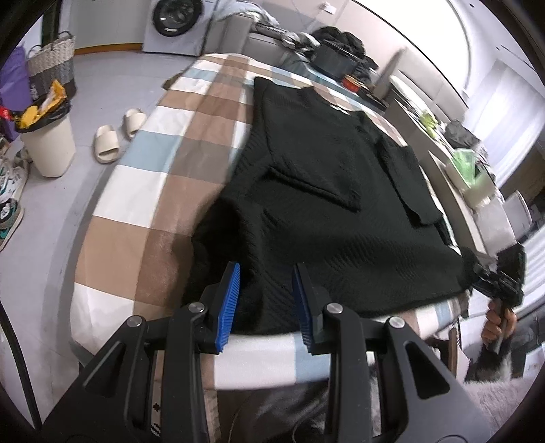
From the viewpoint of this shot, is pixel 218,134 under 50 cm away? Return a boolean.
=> True
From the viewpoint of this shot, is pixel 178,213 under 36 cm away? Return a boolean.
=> True
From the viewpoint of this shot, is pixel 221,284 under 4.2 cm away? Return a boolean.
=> False
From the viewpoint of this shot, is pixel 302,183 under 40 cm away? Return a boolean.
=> True
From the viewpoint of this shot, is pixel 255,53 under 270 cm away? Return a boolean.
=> True
